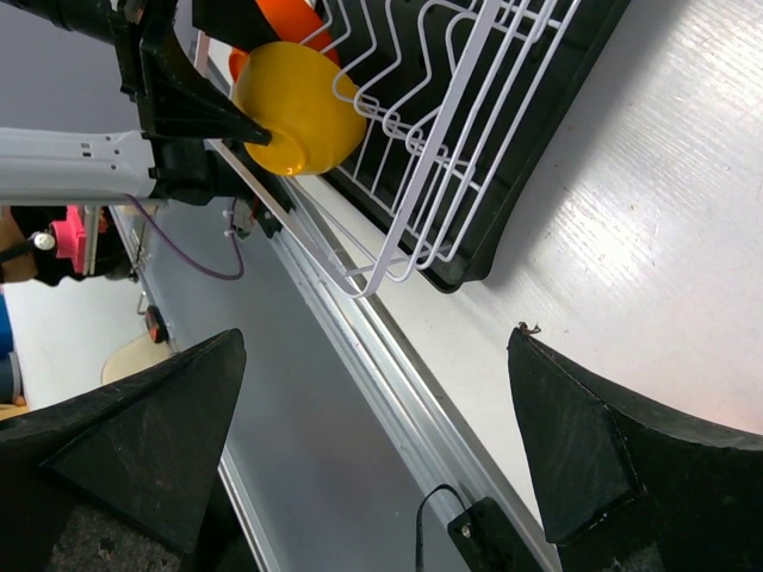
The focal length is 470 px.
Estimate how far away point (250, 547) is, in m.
0.808
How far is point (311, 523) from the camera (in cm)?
65.1
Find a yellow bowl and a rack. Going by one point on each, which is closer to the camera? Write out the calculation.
Yellow bowl: pixel (284, 89), depth ≈ 34.1 cm
Rack: pixel (422, 169), depth ≈ 25.3 cm
Comparison: 25.3 < 34.1
Answer: rack
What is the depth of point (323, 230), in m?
0.565
